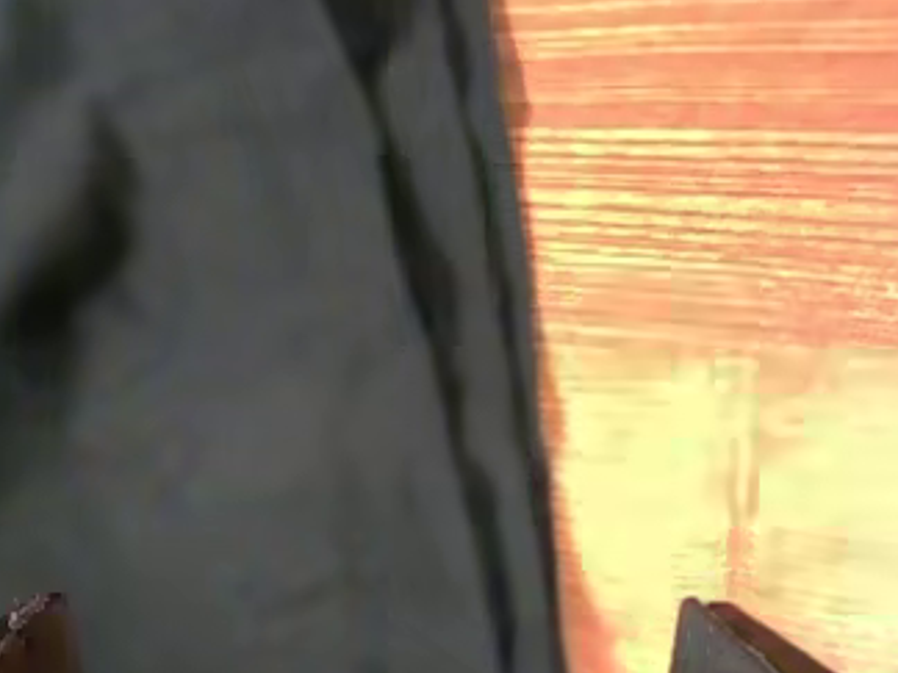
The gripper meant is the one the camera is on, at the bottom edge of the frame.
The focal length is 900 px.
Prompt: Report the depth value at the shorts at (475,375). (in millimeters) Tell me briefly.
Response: Its depth is about 186mm.

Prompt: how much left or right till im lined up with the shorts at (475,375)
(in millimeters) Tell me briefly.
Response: Something like 16mm to the right.

